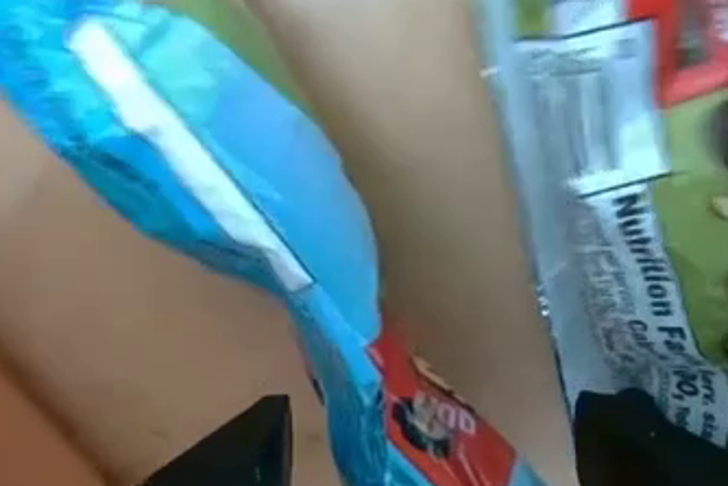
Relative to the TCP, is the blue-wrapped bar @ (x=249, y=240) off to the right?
no

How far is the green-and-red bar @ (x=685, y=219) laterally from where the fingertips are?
right 2.9 centimeters

